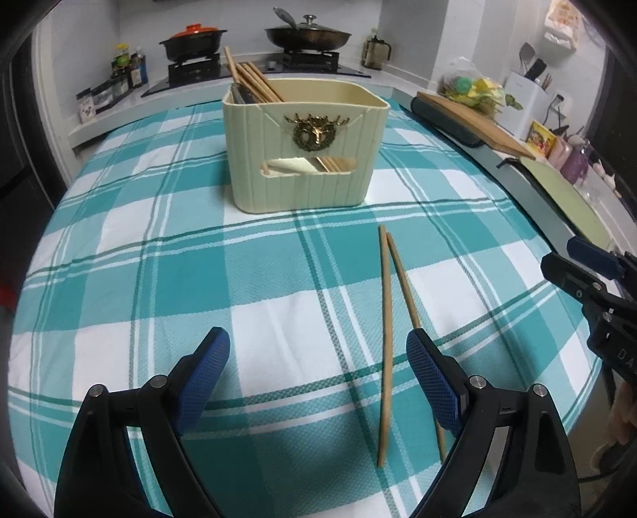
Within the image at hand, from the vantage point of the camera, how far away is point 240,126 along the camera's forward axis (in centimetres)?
18.1

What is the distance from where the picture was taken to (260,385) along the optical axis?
158 mm

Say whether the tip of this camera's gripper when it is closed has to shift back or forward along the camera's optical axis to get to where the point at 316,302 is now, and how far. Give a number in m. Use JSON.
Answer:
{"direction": "forward", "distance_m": 0.073}

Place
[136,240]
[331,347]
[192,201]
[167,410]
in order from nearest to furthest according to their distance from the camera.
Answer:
[167,410] → [331,347] → [136,240] → [192,201]

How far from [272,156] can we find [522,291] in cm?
33.4

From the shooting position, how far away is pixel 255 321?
0.617 feet

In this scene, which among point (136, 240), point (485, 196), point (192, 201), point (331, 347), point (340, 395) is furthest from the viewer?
point (485, 196)

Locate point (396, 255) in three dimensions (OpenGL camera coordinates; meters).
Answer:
(0.082, 0.009, -0.242)

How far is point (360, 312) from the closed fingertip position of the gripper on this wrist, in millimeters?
81

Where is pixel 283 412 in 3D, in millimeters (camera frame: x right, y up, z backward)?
(-23, -103, -148)

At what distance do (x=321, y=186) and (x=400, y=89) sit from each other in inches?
24.64

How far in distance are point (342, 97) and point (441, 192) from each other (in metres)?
0.202

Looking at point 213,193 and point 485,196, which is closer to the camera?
point 213,193

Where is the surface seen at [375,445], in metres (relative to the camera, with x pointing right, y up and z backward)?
(0.042, -0.129, -0.135)

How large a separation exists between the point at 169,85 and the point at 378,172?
0.709 m

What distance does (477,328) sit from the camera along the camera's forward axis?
0.199 metres

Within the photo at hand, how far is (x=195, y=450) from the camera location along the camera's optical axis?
0.119 meters

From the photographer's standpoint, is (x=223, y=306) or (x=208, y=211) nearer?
(x=223, y=306)

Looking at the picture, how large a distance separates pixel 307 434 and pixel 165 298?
16.3 cm

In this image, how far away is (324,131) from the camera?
19.7 centimetres

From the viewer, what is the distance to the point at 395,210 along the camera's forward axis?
28.9 centimetres

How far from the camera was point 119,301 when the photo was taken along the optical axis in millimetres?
178

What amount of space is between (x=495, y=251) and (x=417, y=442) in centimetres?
25.9

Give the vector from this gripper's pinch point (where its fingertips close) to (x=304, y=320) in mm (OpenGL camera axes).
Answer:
(-9, -11, -62)

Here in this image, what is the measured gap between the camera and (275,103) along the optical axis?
169 millimetres

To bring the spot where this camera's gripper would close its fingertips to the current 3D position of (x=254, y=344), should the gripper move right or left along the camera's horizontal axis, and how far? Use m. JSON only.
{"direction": "left", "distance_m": 0.047}

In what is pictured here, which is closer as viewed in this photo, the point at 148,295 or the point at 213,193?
the point at 148,295
